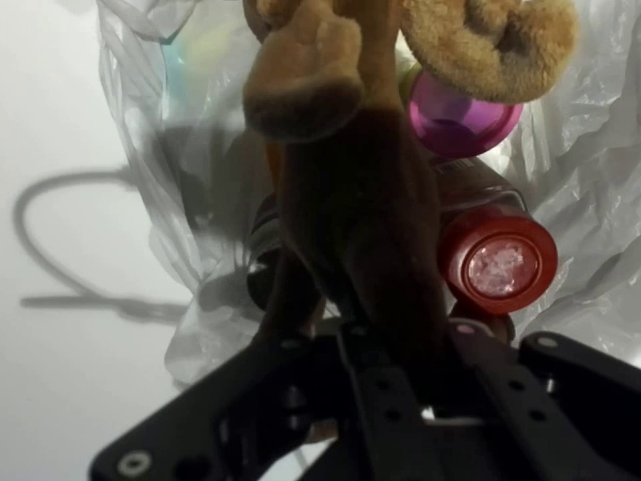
farther object (the spot at pixel (527, 145) | the plush at pixel (361, 188)) = spot at pixel (527, 145)
farther of the spot at pixel (344, 208) and the spot at pixel (69, 67) = spot at pixel (69, 67)
the spot at pixel (517, 166) camera distance (cm) = 28.0
distance from camera to the spot at pixel (554, 345) (cm) = 12.2
d(the plush at pixel (361, 188), the spot at pixel (517, 166)) (cm) = 17.4
d(the spot at pixel (344, 208), the spot at pixel (204, 120)) (cm) = 14.6
